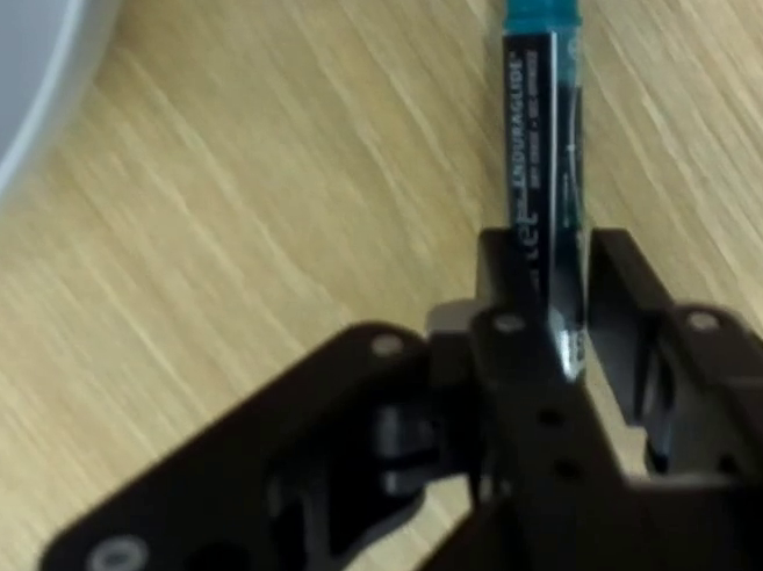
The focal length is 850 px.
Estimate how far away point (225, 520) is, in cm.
8.8
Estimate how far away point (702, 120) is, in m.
0.182
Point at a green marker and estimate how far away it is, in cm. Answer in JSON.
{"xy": [540, 122], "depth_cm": 16.8}
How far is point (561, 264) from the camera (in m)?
0.170
